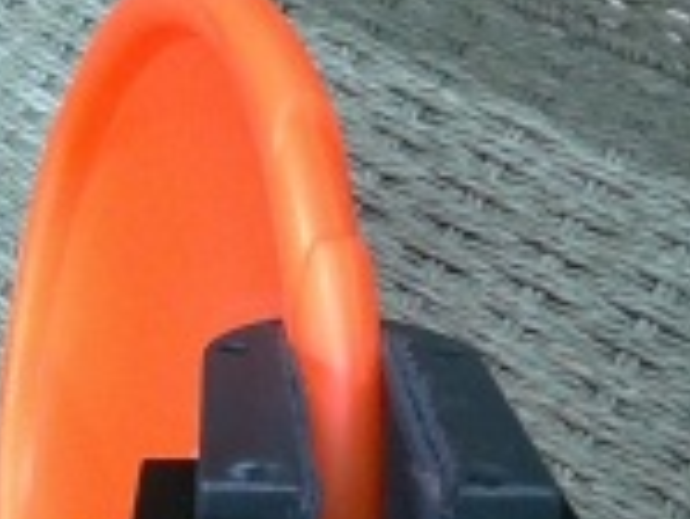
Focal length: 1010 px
Prompt: The point at 432,48 is how far from the camera? In inches, please.
Response: 11.2 in.

Prompt: i need the depth for the point at 247,465
In inches, please.
Response: 3.0 in.

Prompt: Give an estimate of the distance between the point at 131,386 and the point at 432,48. In inches, please.
Response: 5.4 in.

Prompt: Along the viewing direction, how far away is the point at 414,169? In inches, please.
Response: 10.7 in.

